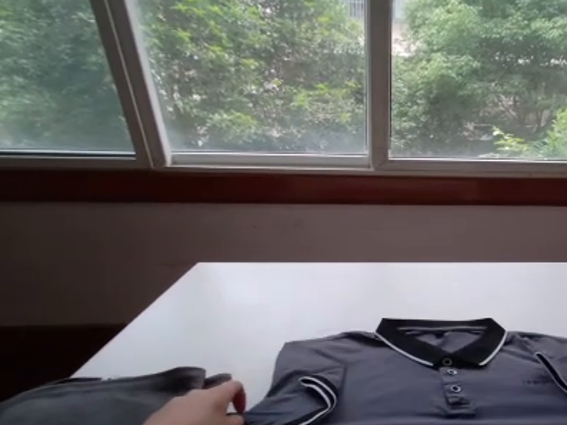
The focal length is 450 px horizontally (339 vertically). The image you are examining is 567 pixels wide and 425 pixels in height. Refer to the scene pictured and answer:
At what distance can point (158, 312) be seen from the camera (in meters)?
0.77

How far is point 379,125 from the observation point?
1.43m

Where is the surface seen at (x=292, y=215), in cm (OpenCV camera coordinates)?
(4.5, 1.7, 164.2)

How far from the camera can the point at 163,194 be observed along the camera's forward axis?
5.646 ft

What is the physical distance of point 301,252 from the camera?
5.303 ft

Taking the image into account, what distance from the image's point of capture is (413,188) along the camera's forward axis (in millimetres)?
1533

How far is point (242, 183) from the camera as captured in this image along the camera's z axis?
1.64 meters

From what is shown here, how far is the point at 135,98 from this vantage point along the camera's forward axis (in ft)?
5.09

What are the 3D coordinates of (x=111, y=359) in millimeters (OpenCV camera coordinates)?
(-220, 264, 655)

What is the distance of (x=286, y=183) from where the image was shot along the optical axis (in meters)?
1.61

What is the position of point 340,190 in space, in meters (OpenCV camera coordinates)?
(0.201, -0.101, 1.574)

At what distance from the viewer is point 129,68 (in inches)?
59.38
